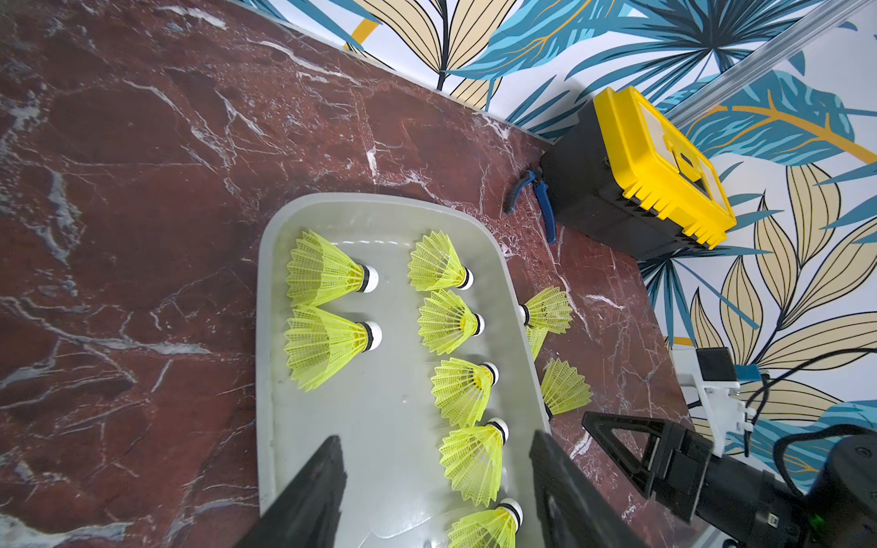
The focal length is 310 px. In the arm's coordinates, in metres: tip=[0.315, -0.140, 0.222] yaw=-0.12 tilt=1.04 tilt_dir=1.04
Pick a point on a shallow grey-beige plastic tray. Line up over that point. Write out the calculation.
Shallow grey-beige plastic tray: at (372, 406)
Going straight down, the gripper lands at: (295, 437)
Error right in the image ≈ 0.064 m
Error up in the image ≈ 0.024 m
Image right, in the arm's axes = (cos(yaw), sin(yaw)) = (cos(-0.12), sin(-0.12)) = (0.993, -0.120)
Image up, in the arm's axes = (-sin(yaw), cos(yaw)) = (0.120, 0.993)
Move = error right × image right + error up × image up = 0.064 × (0.993, -0.120) + 0.024 × (0.120, 0.993) = (0.066, 0.016) m
Goal = tip + move = (0.315, -0.140) + (0.066, 0.016) = (0.381, -0.124) m
Distance to move = √(0.066² + 0.016²) = 0.068 m
Already lined up (within 0.02 m)? 0.068 ≥ 0.02, so no
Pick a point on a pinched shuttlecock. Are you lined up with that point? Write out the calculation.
Pinched shuttlecock: at (449, 322)
Going straight down, the gripper lands at: (295, 437)
Error right in the image ≈ 0.132 m
Error up in the image ≈ 0.105 m
Image right, in the arm's axes = (cos(yaw), sin(yaw)) = (cos(-0.12), sin(-0.12)) = (0.993, -0.120)
Image up, in the arm's axes = (-sin(yaw), cos(yaw)) = (0.120, 0.993)
Move = error right × image right + error up × image up = 0.132 × (0.993, -0.120) + 0.105 × (0.120, 0.993) = (0.144, 0.088) m
Goal = tip + move = (0.315, -0.140) + (0.144, 0.088) = (0.459, -0.052) m
Distance to move = √(0.144² + 0.088²) = 0.169 m
Lined up (within 0.02 m)? 0.169 ≥ 0.02, so no
